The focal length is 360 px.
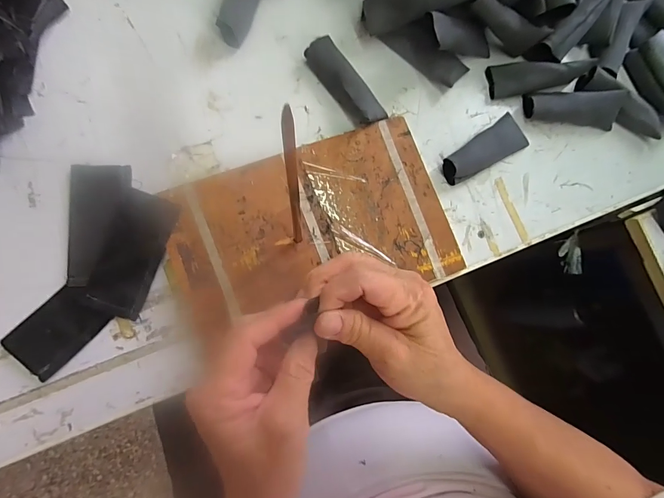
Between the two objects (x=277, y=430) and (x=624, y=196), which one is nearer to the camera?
(x=277, y=430)

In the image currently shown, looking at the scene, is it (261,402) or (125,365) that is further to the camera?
(125,365)

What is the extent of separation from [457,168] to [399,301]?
22.0cm

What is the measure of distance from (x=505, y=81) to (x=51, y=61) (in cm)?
48.1

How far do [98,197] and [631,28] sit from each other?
0.619 meters

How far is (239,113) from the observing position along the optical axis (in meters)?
0.380

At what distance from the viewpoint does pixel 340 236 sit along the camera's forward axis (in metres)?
0.360

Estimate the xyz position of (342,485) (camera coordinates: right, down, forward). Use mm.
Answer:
(8, 188, 285)

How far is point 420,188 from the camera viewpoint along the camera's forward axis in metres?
0.377

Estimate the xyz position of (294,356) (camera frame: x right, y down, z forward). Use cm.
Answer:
(-2.1, 6.0, 20.2)

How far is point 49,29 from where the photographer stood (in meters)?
0.362

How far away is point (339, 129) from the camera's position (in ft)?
1.275

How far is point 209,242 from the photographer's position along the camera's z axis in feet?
1.133

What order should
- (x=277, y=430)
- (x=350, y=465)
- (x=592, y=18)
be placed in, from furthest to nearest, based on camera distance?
1. (x=592, y=18)
2. (x=350, y=465)
3. (x=277, y=430)

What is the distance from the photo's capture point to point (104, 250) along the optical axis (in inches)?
13.44

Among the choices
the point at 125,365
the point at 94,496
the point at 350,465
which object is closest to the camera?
the point at 350,465

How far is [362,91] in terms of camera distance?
37.6 centimetres

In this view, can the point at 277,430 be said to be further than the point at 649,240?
No

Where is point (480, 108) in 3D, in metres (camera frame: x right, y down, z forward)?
(0.171, -0.161, 0.412)

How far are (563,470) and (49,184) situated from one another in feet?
1.618

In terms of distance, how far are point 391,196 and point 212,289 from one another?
201mm

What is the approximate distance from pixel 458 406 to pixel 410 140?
0.879 feet

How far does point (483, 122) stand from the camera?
0.411 meters
